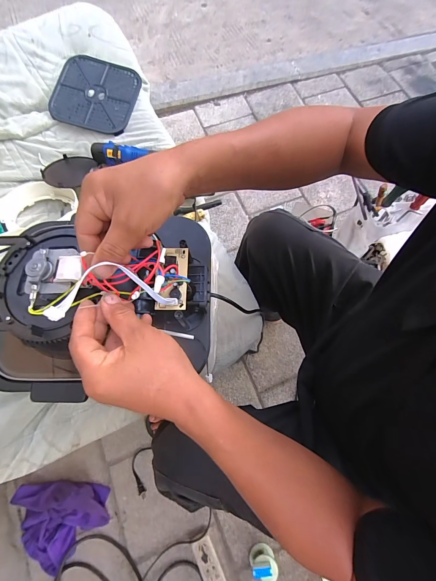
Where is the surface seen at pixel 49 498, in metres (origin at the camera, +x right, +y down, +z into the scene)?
(-0.451, 0.557, 0.763)

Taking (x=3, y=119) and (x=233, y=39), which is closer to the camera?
(x=3, y=119)

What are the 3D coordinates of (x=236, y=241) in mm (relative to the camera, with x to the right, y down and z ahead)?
(73, -189, 1101)

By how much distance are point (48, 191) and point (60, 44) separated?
1.421 feet

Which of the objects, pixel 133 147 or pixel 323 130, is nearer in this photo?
pixel 323 130

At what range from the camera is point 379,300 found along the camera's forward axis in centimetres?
35.6

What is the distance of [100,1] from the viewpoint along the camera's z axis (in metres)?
1.520

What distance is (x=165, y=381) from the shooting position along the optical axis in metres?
0.251

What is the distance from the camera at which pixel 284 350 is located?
0.956 metres

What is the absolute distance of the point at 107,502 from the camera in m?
0.800

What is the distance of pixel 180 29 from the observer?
4.795 ft

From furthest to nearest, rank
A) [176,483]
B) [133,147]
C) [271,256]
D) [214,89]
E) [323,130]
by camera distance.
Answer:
[214,89]
[133,147]
[271,256]
[176,483]
[323,130]

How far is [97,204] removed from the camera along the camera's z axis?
275 millimetres

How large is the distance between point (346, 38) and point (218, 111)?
886mm

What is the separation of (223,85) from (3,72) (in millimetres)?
882

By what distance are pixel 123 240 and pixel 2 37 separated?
0.968 m

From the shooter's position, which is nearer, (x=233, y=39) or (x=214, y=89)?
(x=214, y=89)

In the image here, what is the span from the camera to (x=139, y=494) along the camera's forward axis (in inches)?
31.66

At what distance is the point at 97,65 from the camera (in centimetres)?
78.7

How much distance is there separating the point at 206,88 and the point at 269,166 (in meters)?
1.247

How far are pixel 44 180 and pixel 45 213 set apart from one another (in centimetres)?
8.2

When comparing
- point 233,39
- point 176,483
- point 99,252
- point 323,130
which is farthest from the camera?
point 233,39

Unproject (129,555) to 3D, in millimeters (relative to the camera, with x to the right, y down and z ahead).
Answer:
(-237, 712, 764)
